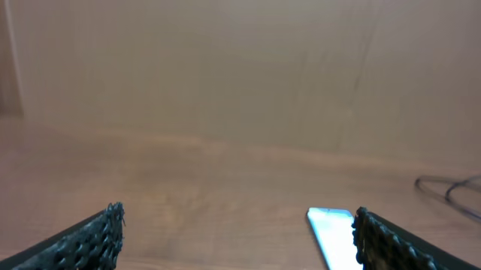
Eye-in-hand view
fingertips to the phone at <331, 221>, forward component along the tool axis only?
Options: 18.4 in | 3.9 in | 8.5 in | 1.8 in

8.5 in

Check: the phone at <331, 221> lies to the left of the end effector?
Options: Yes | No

No

